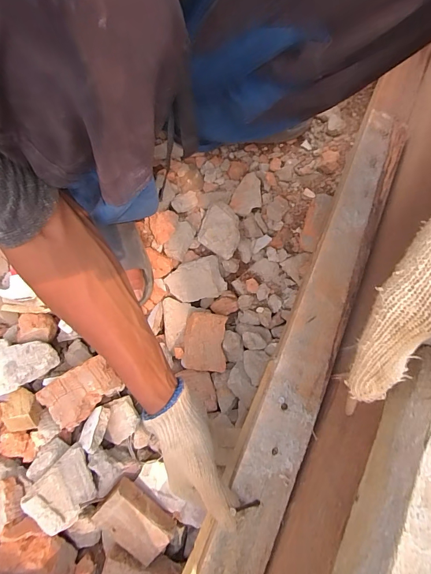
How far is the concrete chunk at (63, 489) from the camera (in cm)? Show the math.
Endpoints: (84, 452), (24, 512)
True span ≈ 11.3 cm
Span in pixels = √((84 - 24)² + (512 - 452)²) = 85 px
Focal length ≈ 350 px
Depth = focal length · true span / span in pixels = 350 · 11.3 / 85 = 46.5 cm
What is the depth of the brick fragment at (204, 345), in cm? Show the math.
Endpoints: (204, 310), (204, 371)
True span ≈ 9.2 cm
Span in pixels = 371 - 310 = 61 px
Depth = focal length · true span / span in pixels = 350 · 9.2 / 61 = 52.8 cm
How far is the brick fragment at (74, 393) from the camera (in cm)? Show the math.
Endpoints: (51, 416), (111, 368)
True span ≈ 11.4 cm
Span in pixels = √((111 - 51)² + (416 - 368)²) = 77 px
Depth = focal length · true span / span in pixels = 350 · 11.4 / 77 = 51.8 cm
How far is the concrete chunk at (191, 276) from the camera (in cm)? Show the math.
Endpoints: (167, 289), (220, 272)
True span ≈ 8.8 cm
Span in pixels = √((220 - 167)² + (289 - 272)²) = 56 px
Depth = focal length · true span / span in pixels = 350 · 8.8 / 56 = 55.0 cm
